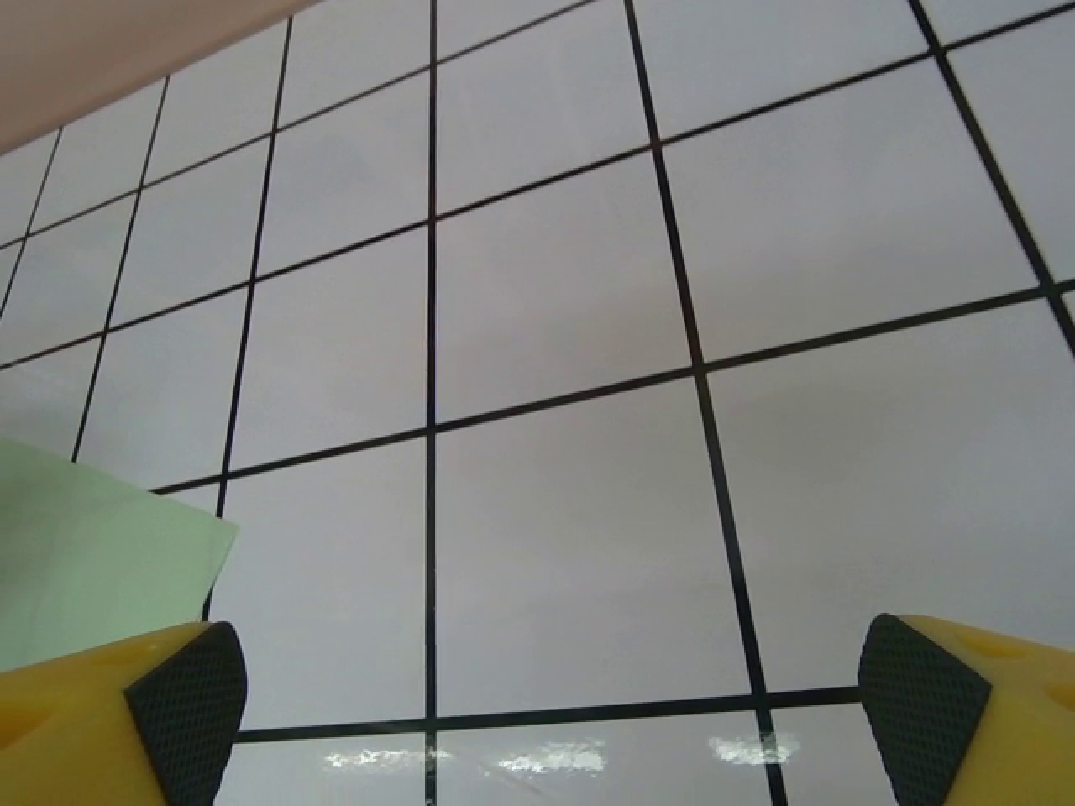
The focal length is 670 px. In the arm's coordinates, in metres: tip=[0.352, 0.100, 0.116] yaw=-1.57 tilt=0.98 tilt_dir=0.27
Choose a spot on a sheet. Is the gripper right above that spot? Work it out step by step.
Sheet: at (93, 546)
Going straight down, the gripper lands at: (693, 693)
Error right in the image ≈ -0.257 m
Error up in the image ≈ 0.067 m
Image right, in the arm's axes = (cos(yaw), sin(yaw)) = (cos(-1.57), sin(-1.57)) = (0.001, -1.000)
Image up, in the arm's axes = (-sin(yaw), cos(yaw)) = (1.000, 0.001)
Move = error right × image right + error up × image up = -0.257 × (0.001, -1.000) + 0.067 × (1.000, 0.001) = (0.067, 0.257) m
New position = tip + move = (0.352, 0.100) + (0.067, 0.257) = (0.419, 0.357) m
Length of the move = √(0.067² + 0.257²) = 0.266 m
Lined up (within 0.02 m)? 0.266 ≥ 0.02, so no
